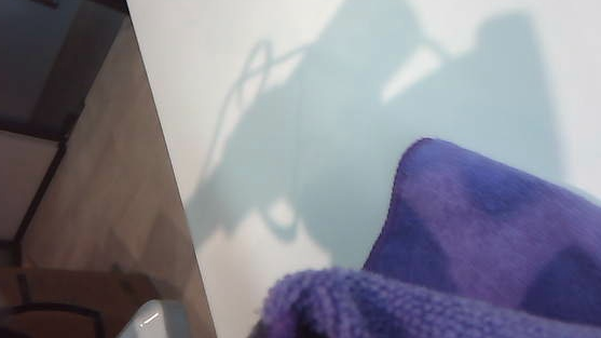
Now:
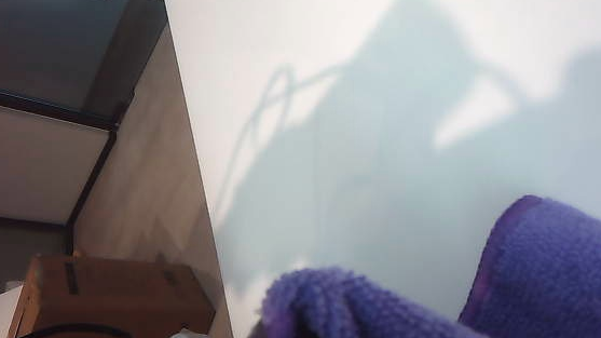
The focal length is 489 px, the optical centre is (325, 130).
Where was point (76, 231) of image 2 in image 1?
[23, 248]
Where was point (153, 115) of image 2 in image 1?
[106, 124]
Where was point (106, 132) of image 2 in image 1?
[55, 143]
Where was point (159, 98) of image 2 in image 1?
[111, 108]
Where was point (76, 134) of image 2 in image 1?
[23, 146]
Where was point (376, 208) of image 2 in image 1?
[320, 165]
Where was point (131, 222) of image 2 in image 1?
[83, 235]
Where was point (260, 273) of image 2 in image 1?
[228, 231]
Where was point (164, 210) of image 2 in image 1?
[119, 220]
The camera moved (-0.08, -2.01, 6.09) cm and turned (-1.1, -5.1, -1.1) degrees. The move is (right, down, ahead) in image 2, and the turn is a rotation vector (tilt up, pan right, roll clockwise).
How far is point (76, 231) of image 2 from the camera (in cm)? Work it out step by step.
In image 1: (23, 248)
Lens distortion: small
Without the rotation = (23, 248) rotated by (1.1, 5.1, 1.1) degrees = (79, 228)
Disparity in x = 79 - 76 = 3 px, too small to triangulate
Depth ≈ 379.1 cm
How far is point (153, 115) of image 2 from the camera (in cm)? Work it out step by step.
In image 1: (106, 124)
Lens distortion: small
Without the rotation = (106, 124) rotated by (1.1, 5.1, 1.1) degrees = (157, 111)
Disparity in x = 157 - 153 = 4 px, too small to triangulate
Depth ≈ 299.0 cm
